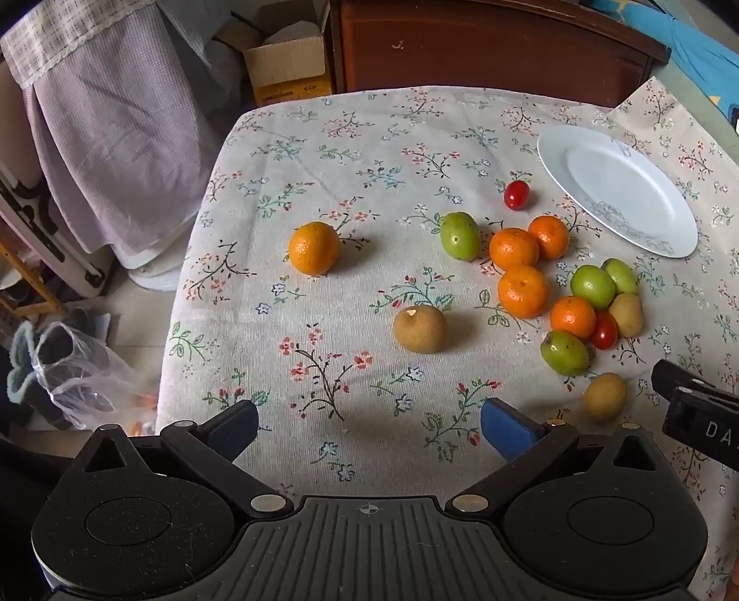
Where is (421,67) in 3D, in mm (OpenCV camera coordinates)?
(62, -307, 336)

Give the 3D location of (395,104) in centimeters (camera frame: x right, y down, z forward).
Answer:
(2.9, -25.1, 34.8)

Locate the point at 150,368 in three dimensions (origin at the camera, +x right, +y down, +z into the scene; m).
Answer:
(-0.417, 0.093, 0.555)

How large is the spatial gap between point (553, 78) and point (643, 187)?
195 mm

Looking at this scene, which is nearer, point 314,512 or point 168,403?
point 314,512

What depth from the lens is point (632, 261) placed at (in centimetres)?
22.5

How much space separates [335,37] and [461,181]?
24.4 cm

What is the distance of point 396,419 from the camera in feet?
0.580

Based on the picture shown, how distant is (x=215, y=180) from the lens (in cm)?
28.9

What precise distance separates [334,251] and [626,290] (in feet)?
0.675

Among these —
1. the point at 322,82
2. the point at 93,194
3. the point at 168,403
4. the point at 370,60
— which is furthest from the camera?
the point at 322,82

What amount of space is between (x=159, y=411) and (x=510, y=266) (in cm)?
24.1

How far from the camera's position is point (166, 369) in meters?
0.191

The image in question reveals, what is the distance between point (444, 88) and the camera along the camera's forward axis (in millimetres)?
357

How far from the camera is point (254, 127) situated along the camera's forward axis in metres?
0.332

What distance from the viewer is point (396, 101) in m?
0.350

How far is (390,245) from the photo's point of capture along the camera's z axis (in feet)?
0.785

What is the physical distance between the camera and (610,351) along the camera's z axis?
0.190 metres

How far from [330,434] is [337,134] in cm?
29.3

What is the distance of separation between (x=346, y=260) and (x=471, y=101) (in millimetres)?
285

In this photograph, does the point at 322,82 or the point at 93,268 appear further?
the point at 93,268

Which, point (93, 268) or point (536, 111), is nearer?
point (536, 111)

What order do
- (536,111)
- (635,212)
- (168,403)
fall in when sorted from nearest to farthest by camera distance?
(168,403)
(635,212)
(536,111)
